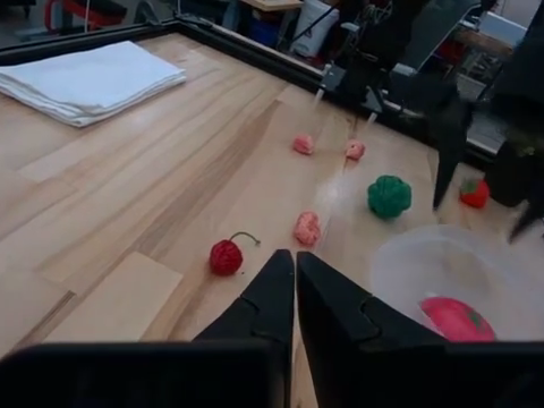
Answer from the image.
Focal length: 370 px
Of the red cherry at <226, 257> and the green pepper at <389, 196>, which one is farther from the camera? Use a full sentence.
Between the green pepper at <389, 196> and the red cherry at <226, 257>, the more distant from the lens is the green pepper.
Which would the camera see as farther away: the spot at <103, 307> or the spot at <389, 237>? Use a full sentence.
Comparing the spot at <103, 307> with the spot at <389, 237>, the object at greater depth is the spot at <389, 237>.
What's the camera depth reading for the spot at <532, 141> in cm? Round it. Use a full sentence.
The distance between the lens and the spot at <532, 141> is 29 cm.
